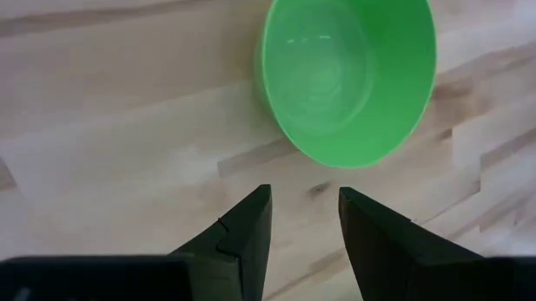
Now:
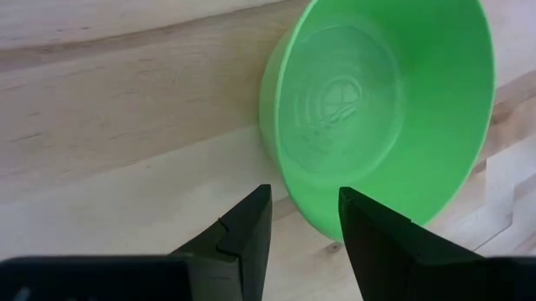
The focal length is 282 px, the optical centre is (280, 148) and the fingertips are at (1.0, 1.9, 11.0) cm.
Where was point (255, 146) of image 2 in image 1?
[249, 97]
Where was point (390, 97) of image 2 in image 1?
[361, 65]
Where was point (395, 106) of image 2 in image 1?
[366, 73]
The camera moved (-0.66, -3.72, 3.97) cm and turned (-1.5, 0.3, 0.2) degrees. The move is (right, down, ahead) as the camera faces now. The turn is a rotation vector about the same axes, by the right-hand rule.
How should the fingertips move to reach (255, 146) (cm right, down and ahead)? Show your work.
Match in image 1: (249, 97)
Lens distortion: small
Without the rotation = (249, 97) rotated by (1.5, -0.3, -0.2) degrees = (247, 89)
Parallax in y = 89 - 146 = -57 px
Pixels from centre = 89 - 148 = -59 px
Depth = (focal length * move down - pixels from centre * move ahead) / parallax = (282 * (-3.72) - (-59) * 3.97) / (-57) = (-1049.04 - (-234.23)) / (-57) = -814.81 / (-57) = 14.3 cm
Right of the camera = (x - centre x) * depth / focal length = (255 - 280) * 14.3 / 282 = -1.3 cm
Down from the camera = (y - centre y) * depth / focal length = (146 - 148) * 14.3 / 282 = -0.1 cm
From the fingertips = (right, down, depth) - fingertips = (-1.3, -0.1, 14.3) - (1.0, 1.9, 11.0) = (-2.3, -2.0, 3.3) cm
Would the fingertips close on that exact spot? no
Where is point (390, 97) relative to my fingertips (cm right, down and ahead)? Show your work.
Match in image 1: (361, 65)
Lens distortion: small
Without the rotation = (361, 65) rotated by (1.5, -0.3, -0.2) degrees = (360, 57)
Parallax in y = 57 - 97 = -40 px
Pixels from centre = 57 - 148 = -91 px
Depth = (focal length * move down - pixels from centre * move ahead) / parallax = (282 * (-3.72) - (-91) * 3.97) / (-40) = (-1049.04 - (-361.27)) / (-40) = -687.77 / (-40) = 17.2 cm
Right of the camera = (x - centre x) * depth / focal length = (390 - 280) * 17.2 / 282 = 6.7 cm
Down from the camera = (y - centre y) * depth / focal length = (97 - 148) * 17.2 / 282 = -3.1 cm
From the fingertips = (right, down, depth) - fingertips = (6.7, -3.1, 17.2) - (1.0, 1.9, 11.0) = (5.7, -5.0, 6.2) cm
Would the fingertips close on that exact spot? no
